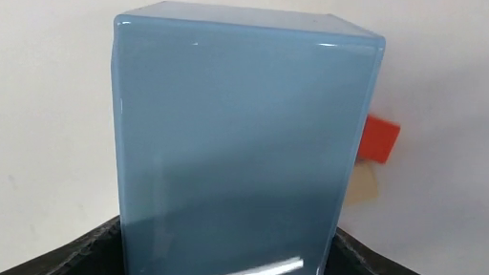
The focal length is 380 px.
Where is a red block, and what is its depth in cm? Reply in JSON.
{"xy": [380, 134], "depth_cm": 26.3}
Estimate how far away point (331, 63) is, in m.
0.099
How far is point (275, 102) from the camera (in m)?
0.104
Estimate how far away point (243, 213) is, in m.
0.121
